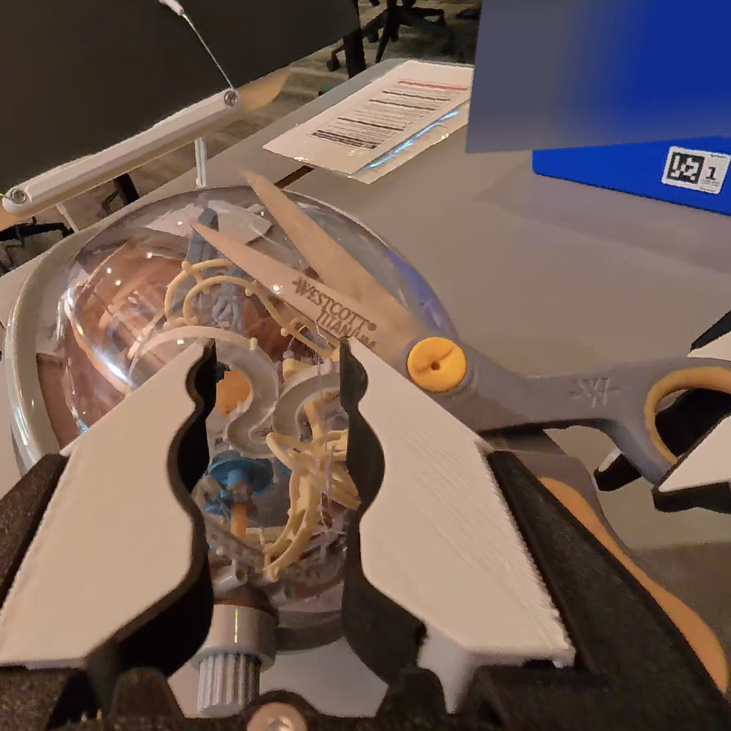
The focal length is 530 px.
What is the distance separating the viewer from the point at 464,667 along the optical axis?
6.4cm

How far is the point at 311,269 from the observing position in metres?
0.183

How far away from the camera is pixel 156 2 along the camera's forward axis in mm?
415

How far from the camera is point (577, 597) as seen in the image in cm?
7.3

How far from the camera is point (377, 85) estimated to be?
79.8cm

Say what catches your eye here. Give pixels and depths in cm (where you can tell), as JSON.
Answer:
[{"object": "white stand", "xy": [131, 146], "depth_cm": 41.3}, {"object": "clear plastic globe", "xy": [129, 312]}, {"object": "grey table", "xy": [539, 210], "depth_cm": 50.7}, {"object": "tag", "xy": [697, 170], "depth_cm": 45.3}, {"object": "sleeved paper sheet", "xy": [388, 121], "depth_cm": 70.3}]

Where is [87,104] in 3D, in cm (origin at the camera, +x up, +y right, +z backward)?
(20.6, -22.5, -40.3)

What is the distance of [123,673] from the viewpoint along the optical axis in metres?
0.058

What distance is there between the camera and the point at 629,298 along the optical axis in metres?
0.411

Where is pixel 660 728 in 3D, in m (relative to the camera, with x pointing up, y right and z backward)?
(-0.039, 0.030, -0.060)

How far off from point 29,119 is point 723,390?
468mm

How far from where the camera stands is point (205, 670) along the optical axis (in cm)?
13.3
